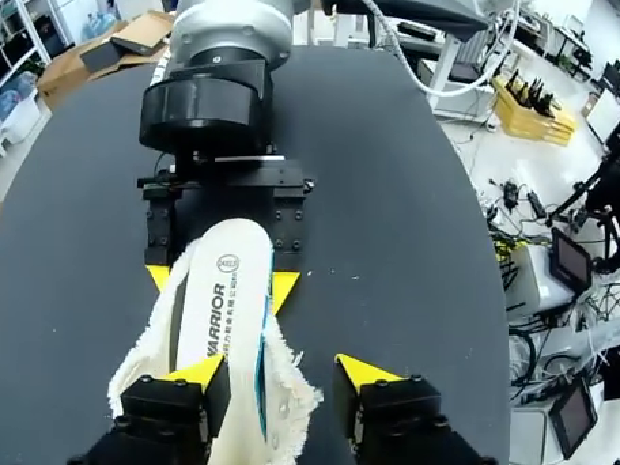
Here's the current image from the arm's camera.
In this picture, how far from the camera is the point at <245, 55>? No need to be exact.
17 cm.
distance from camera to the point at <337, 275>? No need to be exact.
24 cm.
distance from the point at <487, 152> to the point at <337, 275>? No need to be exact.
171 cm.
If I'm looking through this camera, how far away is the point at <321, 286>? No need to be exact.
23 cm.
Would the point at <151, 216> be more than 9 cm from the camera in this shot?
Yes.
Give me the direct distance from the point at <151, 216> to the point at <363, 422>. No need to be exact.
20 cm.
